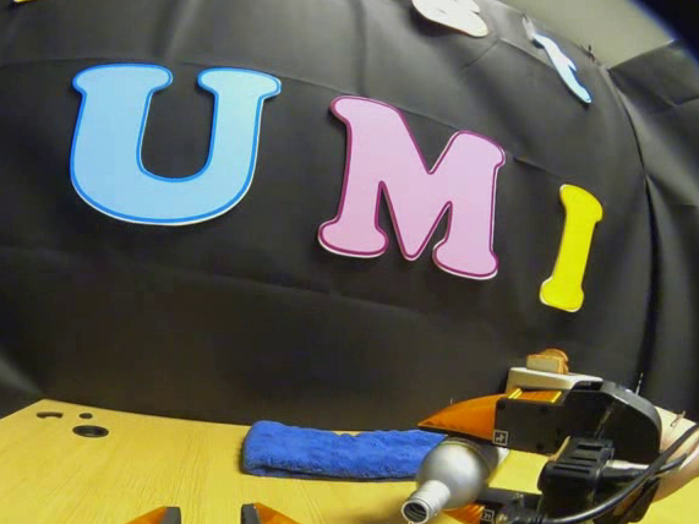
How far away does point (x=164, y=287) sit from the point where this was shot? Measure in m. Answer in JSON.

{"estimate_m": 0.53}

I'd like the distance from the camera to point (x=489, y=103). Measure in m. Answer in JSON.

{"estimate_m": 0.76}

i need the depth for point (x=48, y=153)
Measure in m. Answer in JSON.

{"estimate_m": 0.45}

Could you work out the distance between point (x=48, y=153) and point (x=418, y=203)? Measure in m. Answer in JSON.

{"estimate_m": 0.60}

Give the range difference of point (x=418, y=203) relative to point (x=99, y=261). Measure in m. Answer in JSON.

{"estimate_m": 0.17}

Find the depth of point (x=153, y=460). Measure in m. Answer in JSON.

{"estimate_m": 0.36}

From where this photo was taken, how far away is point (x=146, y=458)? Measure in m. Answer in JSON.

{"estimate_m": 0.36}

